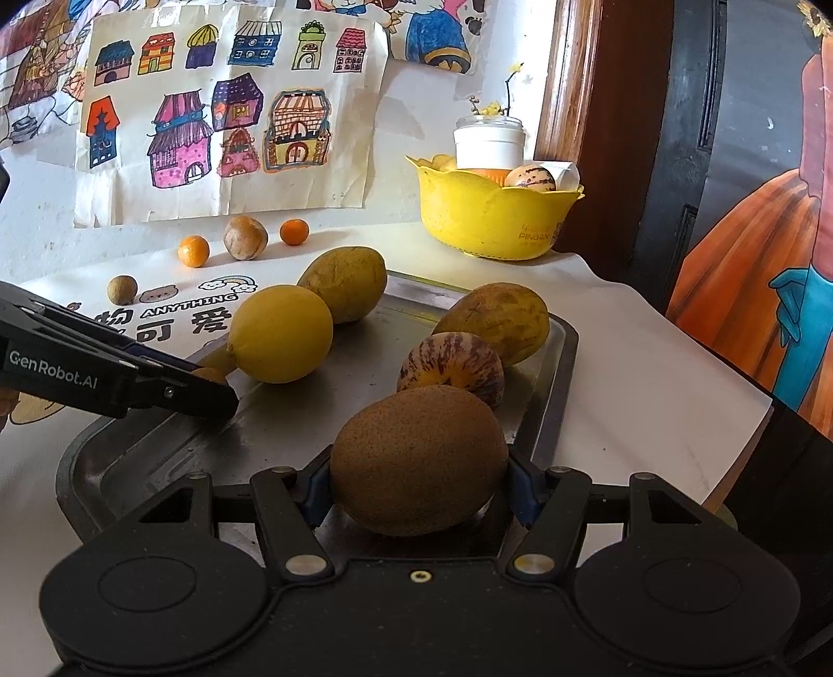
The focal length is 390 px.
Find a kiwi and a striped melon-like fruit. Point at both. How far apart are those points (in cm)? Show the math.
Kiwi: at (419, 459), depth ~ 10.3 cm
Striped melon-like fruit: at (451, 366), depth ~ 17.9 cm
Difference in the image plane ~ 2.7 cm
Depth difference = 17.9 - 10.3 = 7.6 cm
Distance = sqrt(difference in the image plane**2 + depth difference**2) = sqrt(2.7**2 + 7.6**2) = 8.1 cm
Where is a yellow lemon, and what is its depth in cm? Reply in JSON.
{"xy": [281, 333], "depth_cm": 19.1}
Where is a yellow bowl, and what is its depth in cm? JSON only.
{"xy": [490, 218], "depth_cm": 38.4}
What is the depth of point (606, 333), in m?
0.323
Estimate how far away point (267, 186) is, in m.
0.407
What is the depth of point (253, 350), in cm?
18.9
